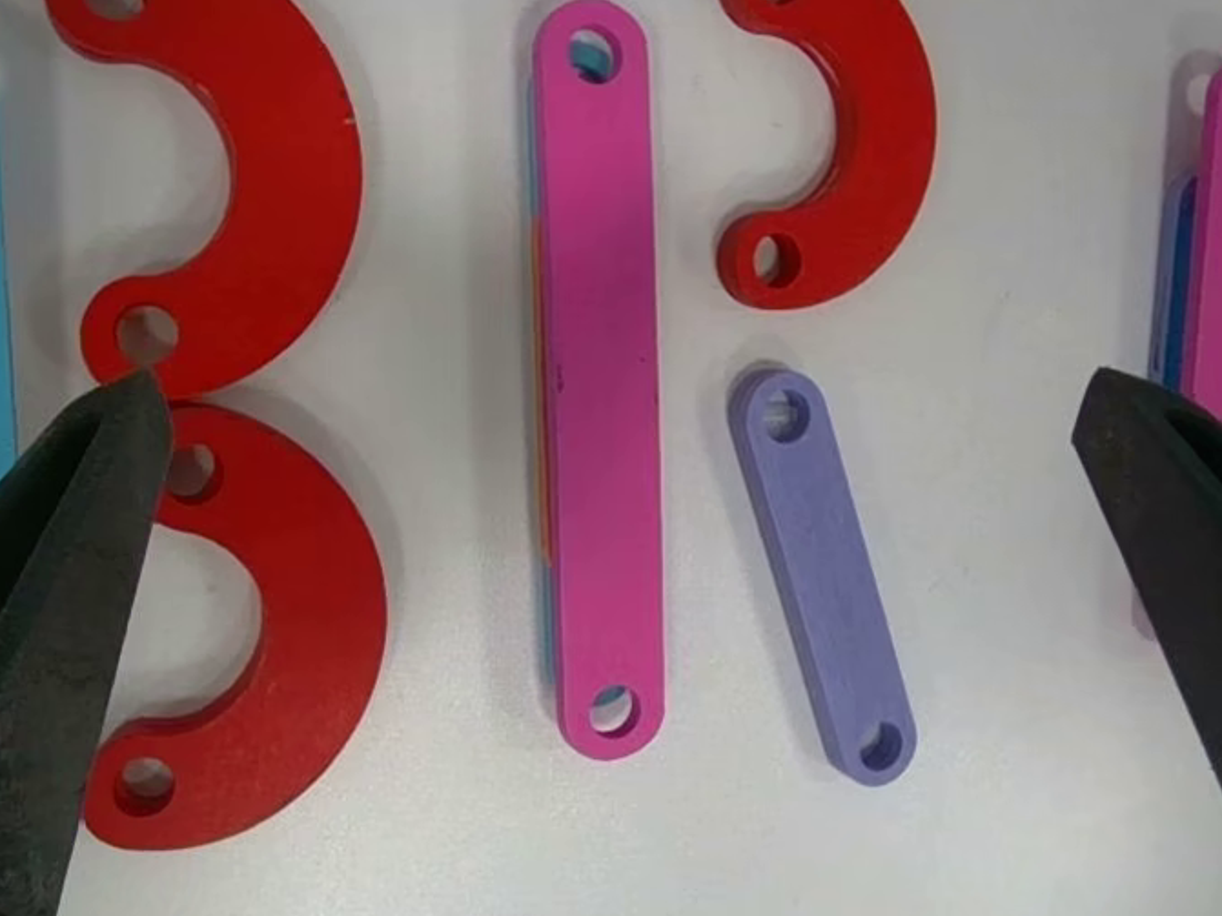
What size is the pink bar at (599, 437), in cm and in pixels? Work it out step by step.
True size ≈ 13.2 cm
Endpoints: (590, 0), (607, 757)
Size in pixels = √((607 - 590)² + (757 - 0)²) = 757 px
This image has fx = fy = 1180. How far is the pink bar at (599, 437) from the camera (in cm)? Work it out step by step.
Distance = focal length · true size / size in pixels = 1180 · 13.2 / 757 = 20.6 cm
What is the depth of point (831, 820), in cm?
24.1
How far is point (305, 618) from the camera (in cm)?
19.1
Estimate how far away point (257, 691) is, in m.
0.19
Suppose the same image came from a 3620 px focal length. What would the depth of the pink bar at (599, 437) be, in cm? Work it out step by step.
Distance = focal length · true size / size in pixels = 3620 · 13.2 / 757 = 63.1 cm
